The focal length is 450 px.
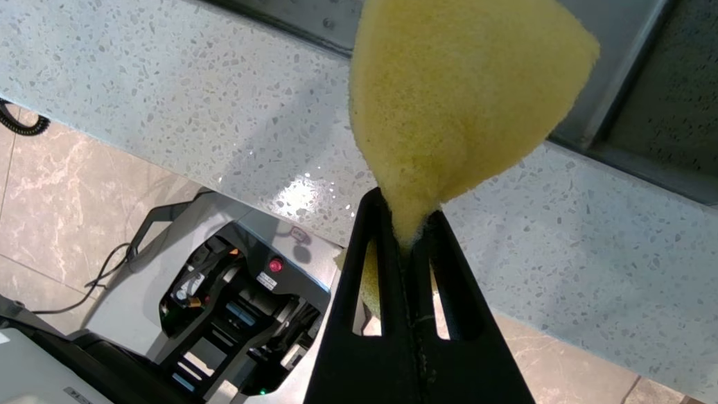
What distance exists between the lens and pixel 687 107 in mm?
319

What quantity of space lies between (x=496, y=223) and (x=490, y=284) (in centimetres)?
3.7

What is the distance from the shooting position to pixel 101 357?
1.451ft

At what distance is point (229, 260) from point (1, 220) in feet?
2.877

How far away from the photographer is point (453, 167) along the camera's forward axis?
11.6cm

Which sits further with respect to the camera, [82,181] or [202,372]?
[82,181]

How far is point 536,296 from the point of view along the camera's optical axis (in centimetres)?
26.1

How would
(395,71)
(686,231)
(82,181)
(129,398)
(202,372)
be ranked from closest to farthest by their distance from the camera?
(395,71)
(686,231)
(129,398)
(202,372)
(82,181)

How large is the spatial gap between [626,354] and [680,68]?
0.761 feet

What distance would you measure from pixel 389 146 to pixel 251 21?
185 mm

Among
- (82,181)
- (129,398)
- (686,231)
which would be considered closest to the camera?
(686,231)

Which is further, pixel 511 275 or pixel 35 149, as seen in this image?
pixel 35 149

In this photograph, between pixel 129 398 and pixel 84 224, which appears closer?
pixel 129 398

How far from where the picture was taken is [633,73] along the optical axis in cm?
41.6

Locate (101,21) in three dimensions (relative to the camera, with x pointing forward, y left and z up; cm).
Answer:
(27.4, 15.6, 11.0)

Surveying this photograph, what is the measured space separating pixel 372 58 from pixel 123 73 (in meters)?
0.224

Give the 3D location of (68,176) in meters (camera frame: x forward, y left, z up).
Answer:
(1.296, 0.842, 0.074)

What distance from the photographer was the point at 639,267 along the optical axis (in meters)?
0.250

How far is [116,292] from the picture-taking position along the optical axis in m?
1.044

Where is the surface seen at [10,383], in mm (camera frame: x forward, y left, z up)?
(301, 241, -125)

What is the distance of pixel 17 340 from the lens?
351 millimetres

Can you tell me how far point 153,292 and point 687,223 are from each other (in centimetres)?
104.7

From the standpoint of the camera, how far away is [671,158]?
0.310 metres
